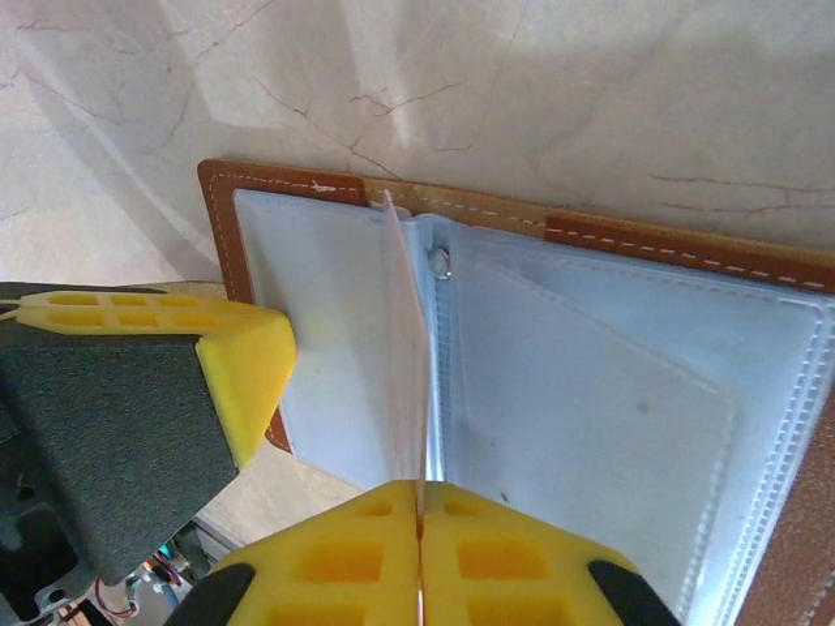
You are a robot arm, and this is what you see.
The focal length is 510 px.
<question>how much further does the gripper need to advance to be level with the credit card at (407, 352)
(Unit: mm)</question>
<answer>around 30 mm</answer>
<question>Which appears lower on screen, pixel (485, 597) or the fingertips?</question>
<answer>pixel (485, 597)</answer>
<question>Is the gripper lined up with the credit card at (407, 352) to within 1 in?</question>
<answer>yes</answer>
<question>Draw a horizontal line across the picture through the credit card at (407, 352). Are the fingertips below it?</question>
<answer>yes</answer>
